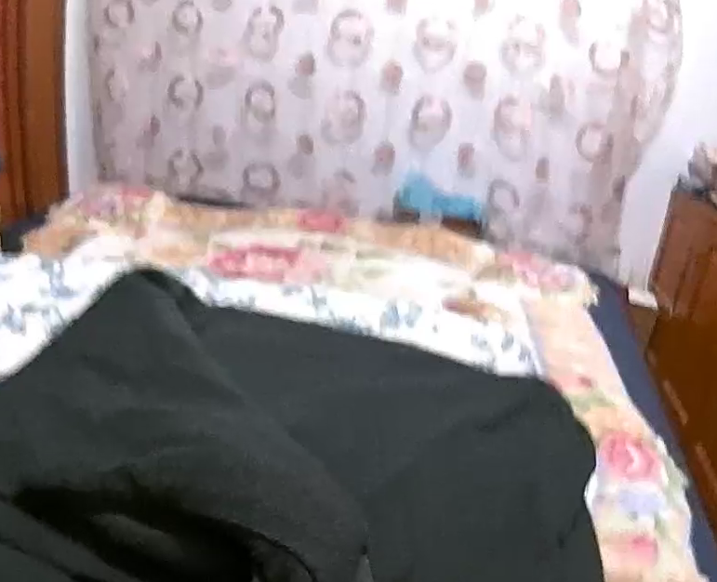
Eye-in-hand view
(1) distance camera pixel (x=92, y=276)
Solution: Approximately 0.45 meters
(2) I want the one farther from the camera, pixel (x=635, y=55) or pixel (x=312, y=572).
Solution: Pixel (x=635, y=55)
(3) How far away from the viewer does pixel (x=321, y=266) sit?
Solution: Approximately 1.27 meters
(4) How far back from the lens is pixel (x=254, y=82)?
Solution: Approximately 2.10 meters
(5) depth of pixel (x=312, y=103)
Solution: Approximately 2.10 meters
